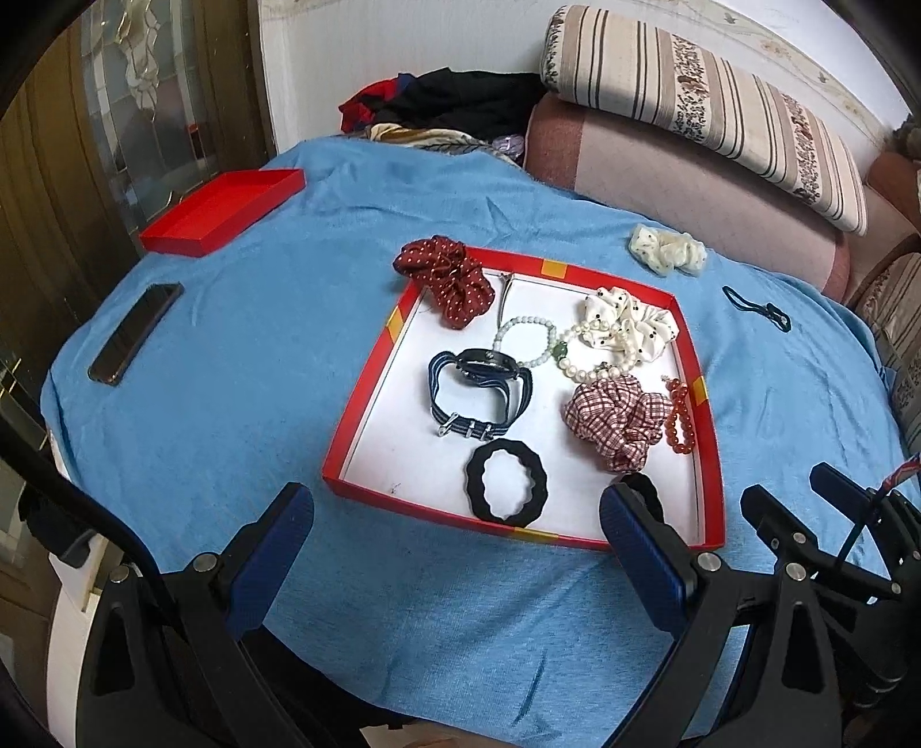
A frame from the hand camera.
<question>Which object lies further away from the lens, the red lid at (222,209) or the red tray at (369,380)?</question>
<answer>The red lid is deeper.</answer>
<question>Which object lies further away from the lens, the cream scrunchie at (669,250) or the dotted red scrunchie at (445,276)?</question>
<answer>The cream scrunchie is deeper.</answer>
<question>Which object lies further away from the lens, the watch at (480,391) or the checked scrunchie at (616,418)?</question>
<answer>The watch is deeper.</answer>
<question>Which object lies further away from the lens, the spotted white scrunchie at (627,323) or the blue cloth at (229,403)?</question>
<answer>The spotted white scrunchie is deeper.</answer>
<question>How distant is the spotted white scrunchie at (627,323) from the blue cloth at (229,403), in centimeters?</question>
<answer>My estimate is 34.8 cm.</answer>
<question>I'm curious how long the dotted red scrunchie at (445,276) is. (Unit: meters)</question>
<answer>0.089 m end to end.</answer>
